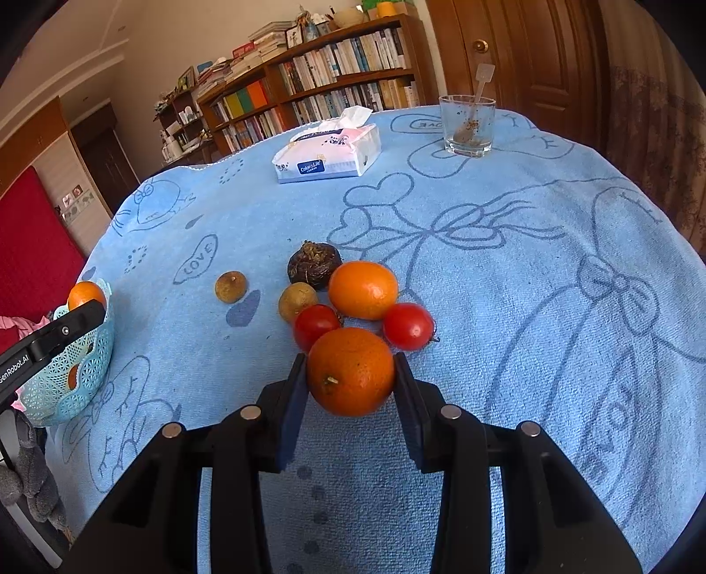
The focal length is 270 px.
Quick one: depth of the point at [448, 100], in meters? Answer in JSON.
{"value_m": 0.252}

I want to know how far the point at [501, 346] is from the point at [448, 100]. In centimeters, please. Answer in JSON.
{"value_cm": 29.0}

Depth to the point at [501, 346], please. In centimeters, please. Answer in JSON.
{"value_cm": 13.0}

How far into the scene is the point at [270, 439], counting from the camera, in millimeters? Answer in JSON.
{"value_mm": 67}

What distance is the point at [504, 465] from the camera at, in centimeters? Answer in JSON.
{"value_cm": 6.0}

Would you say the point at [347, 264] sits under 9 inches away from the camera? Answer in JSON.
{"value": true}

